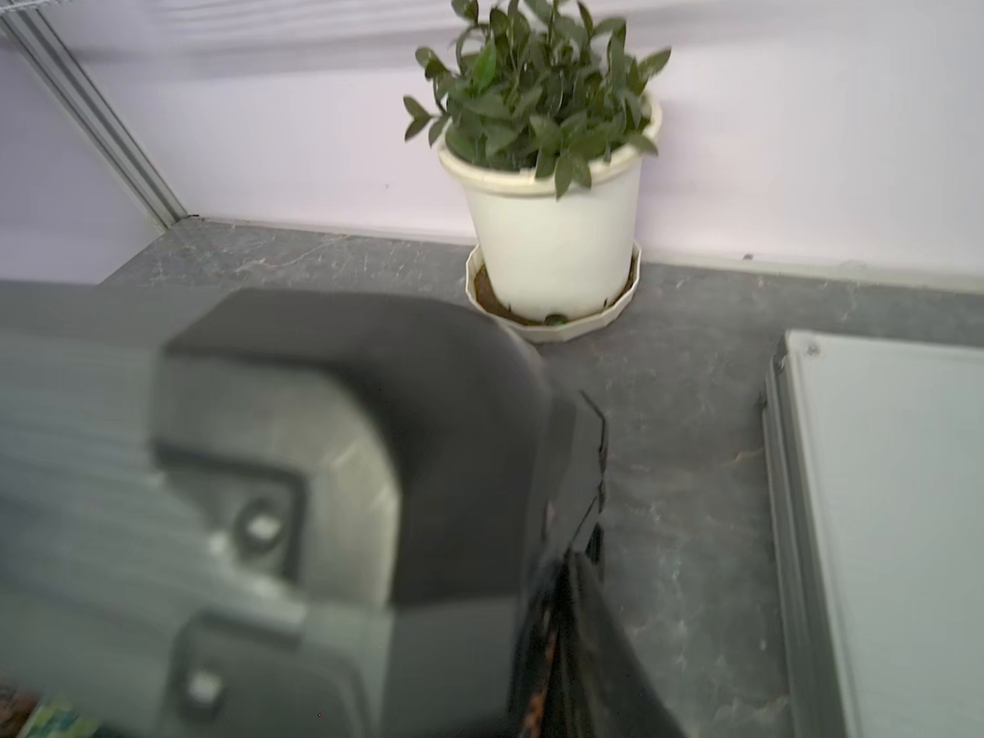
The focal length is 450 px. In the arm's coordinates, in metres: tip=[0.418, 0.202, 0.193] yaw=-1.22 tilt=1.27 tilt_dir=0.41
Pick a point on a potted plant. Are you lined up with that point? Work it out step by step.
Potted plant: at (545, 120)
Spot straight below the gripper: (575, 722)
Error right in the picture ~ 0.019 m, ignoring height (the point only appears left of the landing spot because of the viewpoint)
Error up in the picture ~ 0.221 m
Picture right, in the arm's axes = (cos(yaw), sin(yaw)) = (cos(-1.22), sin(-1.22)) = (0.344, -0.939)
Picture up, in the arm's axes = (-sin(yaw), cos(yaw)) = (0.939, 0.344)
Move = error right * picture right + error up * picture up = 0.019 * (0.344, -0.939) + 0.221 * (0.939, 0.344) = (0.214, 0.058) m
Goal = tip + move = (0.418, 0.202) + (0.214, 0.058) = (0.632, 0.260) m
Length of the move = sqrt(0.214**2 + 0.058**2) = 0.222 m
Lined up (within 0.02 m)? 0.222 >= 0.02, so no
